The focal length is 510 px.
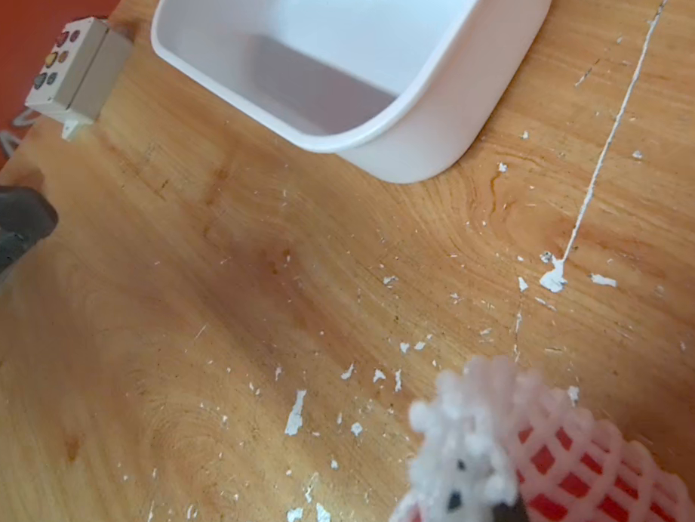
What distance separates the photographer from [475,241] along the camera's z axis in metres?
0.230

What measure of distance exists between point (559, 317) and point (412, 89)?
0.103m

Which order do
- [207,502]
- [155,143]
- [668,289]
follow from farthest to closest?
[155,143] > [207,502] > [668,289]

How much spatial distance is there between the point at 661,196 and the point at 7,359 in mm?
469

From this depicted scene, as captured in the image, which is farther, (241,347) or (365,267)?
(241,347)

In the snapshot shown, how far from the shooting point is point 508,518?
0.256ft

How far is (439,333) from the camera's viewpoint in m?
0.229

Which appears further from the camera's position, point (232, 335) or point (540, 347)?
point (232, 335)

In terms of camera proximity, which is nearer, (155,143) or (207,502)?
(207,502)

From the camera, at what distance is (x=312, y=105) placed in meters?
0.333

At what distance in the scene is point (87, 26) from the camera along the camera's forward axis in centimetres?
50.6

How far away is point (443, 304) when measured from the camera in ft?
0.763

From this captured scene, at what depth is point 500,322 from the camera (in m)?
0.211

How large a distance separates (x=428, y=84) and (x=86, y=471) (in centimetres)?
29.8

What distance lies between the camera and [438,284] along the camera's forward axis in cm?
23.7

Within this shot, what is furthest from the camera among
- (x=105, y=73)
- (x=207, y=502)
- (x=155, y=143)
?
(x=105, y=73)

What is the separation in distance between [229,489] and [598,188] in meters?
0.222

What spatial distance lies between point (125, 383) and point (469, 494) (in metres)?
0.317

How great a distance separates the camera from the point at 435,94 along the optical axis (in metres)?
0.199

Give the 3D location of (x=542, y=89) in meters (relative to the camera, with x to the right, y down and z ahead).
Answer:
(0.095, -0.078, 0.228)

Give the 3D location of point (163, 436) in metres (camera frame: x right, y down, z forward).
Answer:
(-0.093, 0.087, 0.326)

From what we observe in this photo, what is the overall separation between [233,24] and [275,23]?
1.14 inches

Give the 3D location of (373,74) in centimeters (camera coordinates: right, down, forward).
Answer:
(1.7, -10.7, 30.7)
